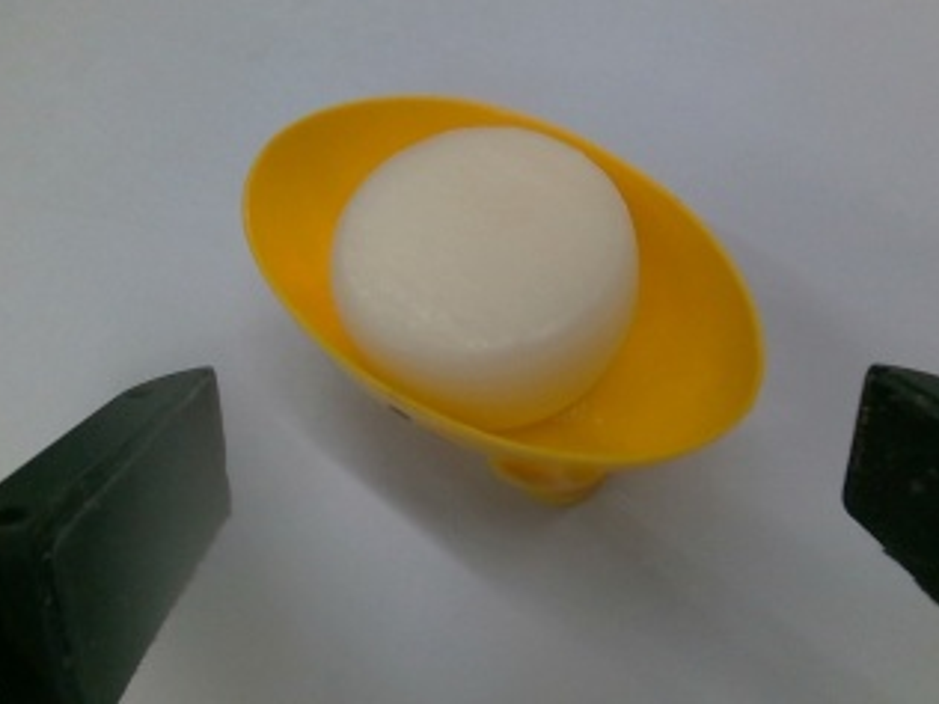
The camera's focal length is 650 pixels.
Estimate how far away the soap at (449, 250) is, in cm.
14.8
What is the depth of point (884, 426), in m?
0.082
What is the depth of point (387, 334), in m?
0.132
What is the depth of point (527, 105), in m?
0.234
